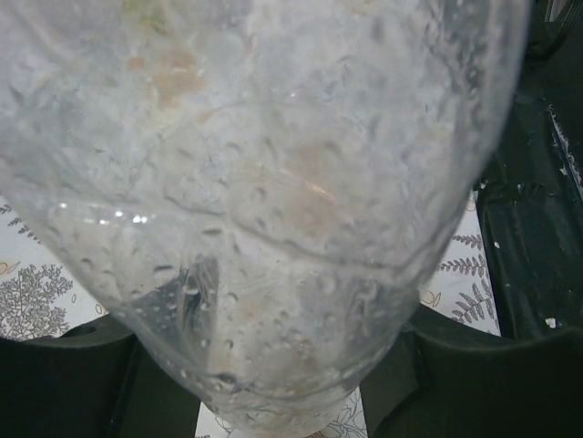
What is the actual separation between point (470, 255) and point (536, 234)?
50mm

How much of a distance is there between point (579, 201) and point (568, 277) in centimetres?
5.7

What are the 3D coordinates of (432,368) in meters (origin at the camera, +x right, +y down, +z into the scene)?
(0.027, 0.026, 0.064)

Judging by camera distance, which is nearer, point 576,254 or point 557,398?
point 557,398

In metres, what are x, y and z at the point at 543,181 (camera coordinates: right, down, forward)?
(0.181, -0.029, 0.246)

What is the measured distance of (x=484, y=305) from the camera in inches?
8.15

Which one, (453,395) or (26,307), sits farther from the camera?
(26,307)

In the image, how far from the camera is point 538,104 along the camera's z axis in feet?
0.91

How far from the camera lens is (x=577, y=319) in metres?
0.20

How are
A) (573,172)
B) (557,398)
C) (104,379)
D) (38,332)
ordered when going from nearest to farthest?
(557,398)
(104,379)
(38,332)
(573,172)

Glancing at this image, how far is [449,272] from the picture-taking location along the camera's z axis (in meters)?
0.22

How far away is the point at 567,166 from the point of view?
0.25 meters

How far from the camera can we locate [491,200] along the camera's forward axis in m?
0.24

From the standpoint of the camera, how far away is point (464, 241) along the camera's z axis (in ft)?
0.74

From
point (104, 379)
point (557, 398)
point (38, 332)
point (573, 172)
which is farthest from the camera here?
point (573, 172)

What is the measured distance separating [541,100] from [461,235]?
14.6 centimetres

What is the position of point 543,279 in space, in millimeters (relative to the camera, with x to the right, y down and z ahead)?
(158, 35, 215)

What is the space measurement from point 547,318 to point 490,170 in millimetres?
105

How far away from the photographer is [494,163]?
256 millimetres

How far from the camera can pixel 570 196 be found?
23.9 centimetres

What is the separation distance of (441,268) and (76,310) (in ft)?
0.75

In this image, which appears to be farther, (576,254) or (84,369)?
(576,254)

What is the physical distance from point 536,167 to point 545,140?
0.03m
